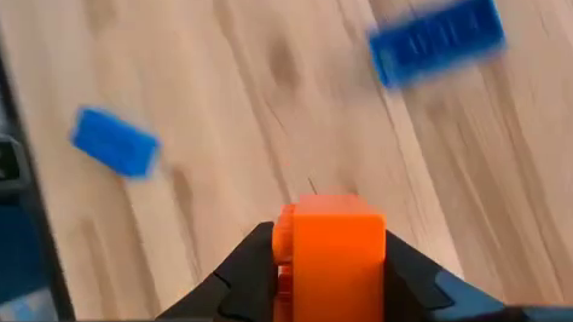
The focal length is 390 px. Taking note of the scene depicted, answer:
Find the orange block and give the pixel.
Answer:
[334,274]

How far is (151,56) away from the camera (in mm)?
302

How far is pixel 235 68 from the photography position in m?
0.277

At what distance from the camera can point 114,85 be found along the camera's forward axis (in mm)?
315

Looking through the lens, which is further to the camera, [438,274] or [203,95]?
[203,95]

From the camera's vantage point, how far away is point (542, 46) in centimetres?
21.5

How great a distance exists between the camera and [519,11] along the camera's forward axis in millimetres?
218

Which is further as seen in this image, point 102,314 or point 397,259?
point 102,314

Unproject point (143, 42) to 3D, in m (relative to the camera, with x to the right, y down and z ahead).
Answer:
(-0.112, -0.092, 0.305)

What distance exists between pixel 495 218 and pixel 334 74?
128mm

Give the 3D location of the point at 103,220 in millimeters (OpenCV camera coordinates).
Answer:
(-152, 50, 320)

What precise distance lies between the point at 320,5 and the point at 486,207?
16.0 cm

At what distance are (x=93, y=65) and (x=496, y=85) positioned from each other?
29.7 centimetres

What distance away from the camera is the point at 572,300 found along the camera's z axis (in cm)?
21.0

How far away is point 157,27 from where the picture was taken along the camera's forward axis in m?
0.300

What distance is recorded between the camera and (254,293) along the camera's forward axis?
0.219ft

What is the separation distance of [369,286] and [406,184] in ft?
0.554

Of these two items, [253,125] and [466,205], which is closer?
[466,205]
